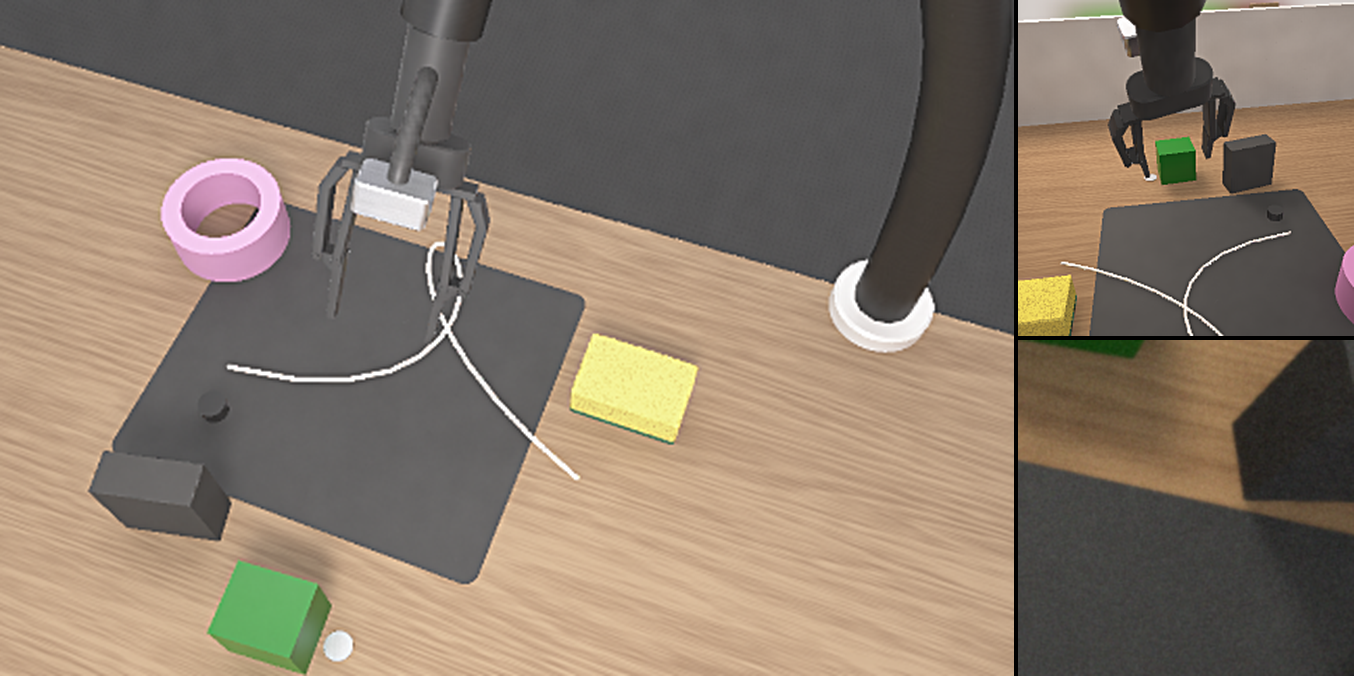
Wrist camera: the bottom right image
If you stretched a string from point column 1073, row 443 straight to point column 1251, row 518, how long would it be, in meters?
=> 0.078
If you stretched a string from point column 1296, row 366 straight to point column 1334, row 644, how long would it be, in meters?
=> 0.110
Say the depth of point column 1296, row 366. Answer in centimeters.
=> 30.8
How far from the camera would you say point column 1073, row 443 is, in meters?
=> 0.329
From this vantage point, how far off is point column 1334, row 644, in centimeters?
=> 33.9
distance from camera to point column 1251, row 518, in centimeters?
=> 34.5
